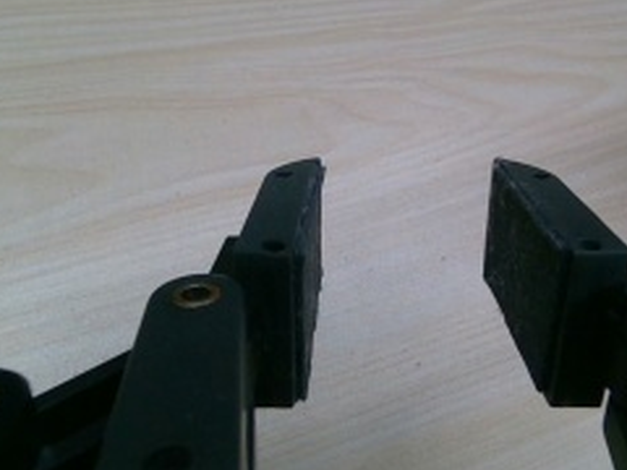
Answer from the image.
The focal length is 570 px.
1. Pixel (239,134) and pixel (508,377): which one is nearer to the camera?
Pixel (508,377)
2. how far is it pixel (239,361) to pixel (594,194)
Approx. 6.7 inches
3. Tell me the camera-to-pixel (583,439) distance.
Approx. 5.8 inches
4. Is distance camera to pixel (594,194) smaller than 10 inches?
Yep
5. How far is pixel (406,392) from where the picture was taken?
Approx. 5.9 inches
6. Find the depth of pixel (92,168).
Approx. 7.0 inches
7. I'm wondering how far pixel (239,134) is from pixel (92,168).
Approx. 1.8 inches
